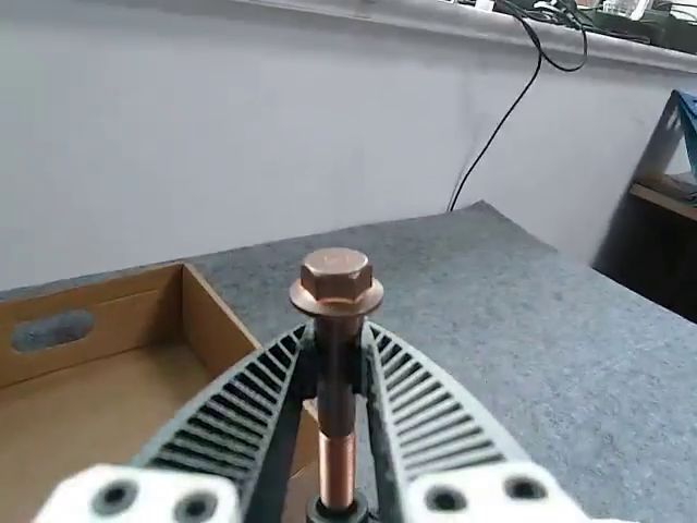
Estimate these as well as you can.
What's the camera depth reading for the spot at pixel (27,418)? 0.309m
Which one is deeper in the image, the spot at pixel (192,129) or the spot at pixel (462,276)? the spot at pixel (462,276)
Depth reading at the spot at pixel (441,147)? 0.656m
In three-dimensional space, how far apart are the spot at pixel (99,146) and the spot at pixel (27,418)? 0.217m
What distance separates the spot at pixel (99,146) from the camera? 0.407m
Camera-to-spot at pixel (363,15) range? 0.459m
